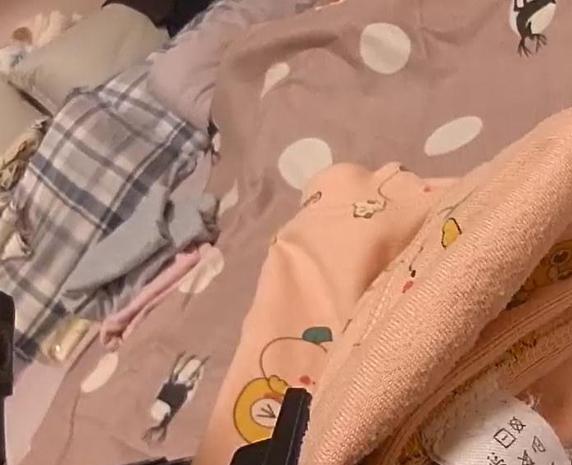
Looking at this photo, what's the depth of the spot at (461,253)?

7.6 cm, roughly.

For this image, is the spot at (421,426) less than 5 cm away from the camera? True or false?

false

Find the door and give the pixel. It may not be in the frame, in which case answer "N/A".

N/A

